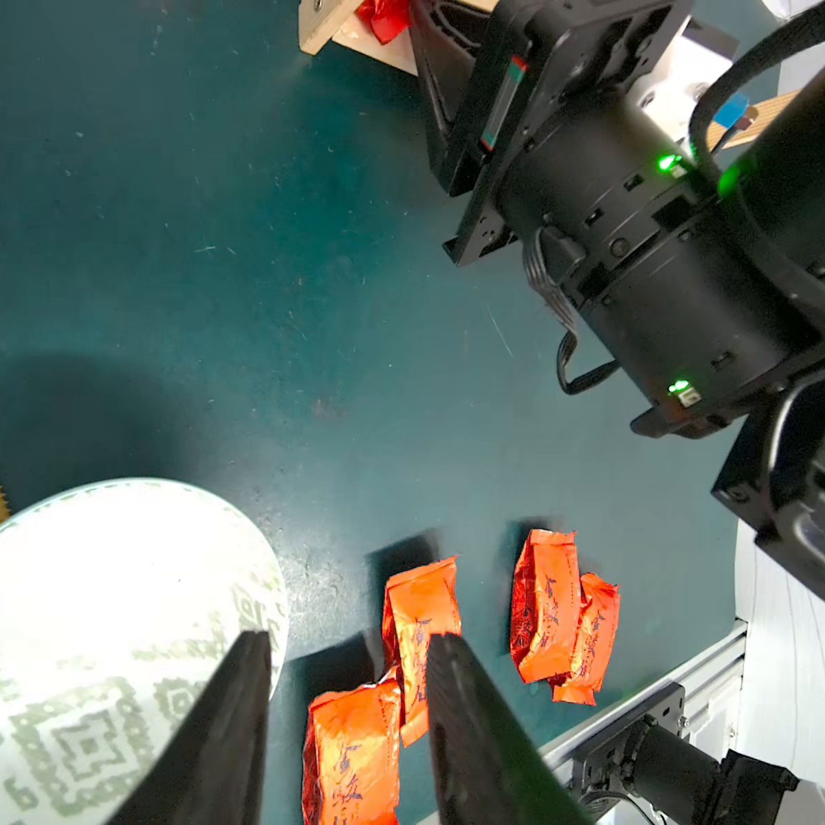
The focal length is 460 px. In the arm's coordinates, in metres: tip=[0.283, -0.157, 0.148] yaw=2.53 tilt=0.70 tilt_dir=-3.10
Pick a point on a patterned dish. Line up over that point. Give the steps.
Patterned dish: at (57, 642)
Where the gripper would land: (213, 530)
Error right in the image ≈ -0.050 m
Error up in the image ≈ -0.040 m
Image right, in the arm's axes = (cos(yaw), sin(yaw)) = (cos(2.53), sin(2.53)) = (-0.819, 0.574)
Image up, in the arm's axes = (-sin(yaw), cos(yaw)) = (-0.574, -0.819)
Move = error right * image right + error up * image up = -0.050 * (-0.819, 0.574) + (-0.040) * (-0.574, -0.819) = (0.064, 0.004) m
New position = tip + move = (0.283, -0.157) + (0.064, 0.004) = (0.347, -0.153) m
Length of the move = sqrt(0.064^2 + 0.004^2) = 0.064 m
Lined up before moving (within 0.02 m)? 0.064 >= 0.02, so no
